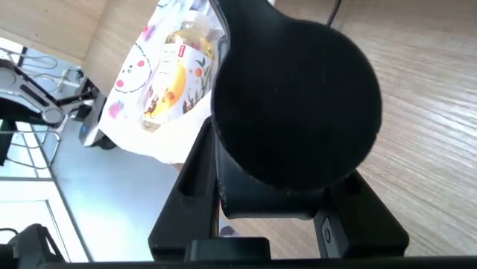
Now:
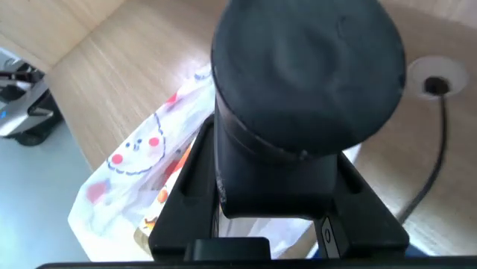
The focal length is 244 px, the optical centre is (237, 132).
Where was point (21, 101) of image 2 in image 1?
[91, 115]
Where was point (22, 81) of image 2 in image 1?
[87, 99]
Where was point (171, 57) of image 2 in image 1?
[153, 9]
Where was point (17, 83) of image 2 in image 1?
[84, 102]
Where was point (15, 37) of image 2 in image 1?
[51, 45]
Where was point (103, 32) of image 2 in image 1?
[106, 17]
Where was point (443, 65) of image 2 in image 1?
out of view
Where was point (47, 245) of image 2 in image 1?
[145, 217]
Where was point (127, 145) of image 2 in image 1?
[123, 71]
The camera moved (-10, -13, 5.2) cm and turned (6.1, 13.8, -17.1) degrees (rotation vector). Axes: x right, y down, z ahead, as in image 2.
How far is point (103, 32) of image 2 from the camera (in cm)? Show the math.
Same point in image 1: (106, 17)
Lens distortion: small
With the camera's turn undone = (106, 17) rotated by (-6.1, -13.8, 17.1) degrees = (72, -13)
Shift in y = -13 - 32 = -45 px
Pixels from centre = -13 - 132 = -145 px
Depth = (focal length * move down - pixels from centre * move ahead) / shift = (244 * (-13) - (-145) * 5.2) / (-45) = (-3172 - (-754)) / (-45) = -2418 / (-45) = 53.7 cm
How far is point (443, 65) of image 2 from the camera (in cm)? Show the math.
Same point in image 1: out of view, so can't triangulate
Depth ~ 29.9 cm
